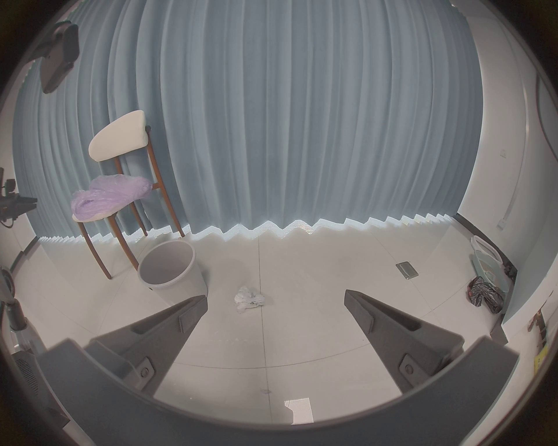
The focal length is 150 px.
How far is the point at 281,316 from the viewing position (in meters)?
0.527

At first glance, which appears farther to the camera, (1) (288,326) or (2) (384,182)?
(2) (384,182)

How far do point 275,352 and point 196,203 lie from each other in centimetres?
85.4

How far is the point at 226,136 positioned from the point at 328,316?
0.956 metres

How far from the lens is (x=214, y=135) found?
63.5cm

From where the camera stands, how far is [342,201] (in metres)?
0.921

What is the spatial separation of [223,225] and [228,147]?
0.452 metres

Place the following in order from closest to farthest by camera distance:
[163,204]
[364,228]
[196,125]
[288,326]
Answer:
[288,326]
[196,125]
[163,204]
[364,228]

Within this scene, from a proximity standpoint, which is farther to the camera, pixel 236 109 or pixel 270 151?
pixel 270 151

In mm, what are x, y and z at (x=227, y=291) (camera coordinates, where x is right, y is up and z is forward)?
(-230, -298, 612)

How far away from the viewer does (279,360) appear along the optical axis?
1.286 feet

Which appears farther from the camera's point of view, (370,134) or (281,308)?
(370,134)

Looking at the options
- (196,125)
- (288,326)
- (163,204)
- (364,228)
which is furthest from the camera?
(364,228)

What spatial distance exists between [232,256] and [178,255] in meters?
0.293

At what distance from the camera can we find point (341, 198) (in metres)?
0.914

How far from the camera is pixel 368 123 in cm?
64.9

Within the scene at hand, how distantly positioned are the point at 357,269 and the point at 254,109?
93.3 centimetres

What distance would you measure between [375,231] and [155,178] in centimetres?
143.9

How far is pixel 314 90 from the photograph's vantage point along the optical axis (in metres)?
0.571

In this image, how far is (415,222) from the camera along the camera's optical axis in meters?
1.056

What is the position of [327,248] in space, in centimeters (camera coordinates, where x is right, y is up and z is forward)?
(27.6, -14.3, 83.6)

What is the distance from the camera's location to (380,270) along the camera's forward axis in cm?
68.7

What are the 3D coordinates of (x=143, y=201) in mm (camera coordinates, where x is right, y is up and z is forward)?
(-917, 151, 793)
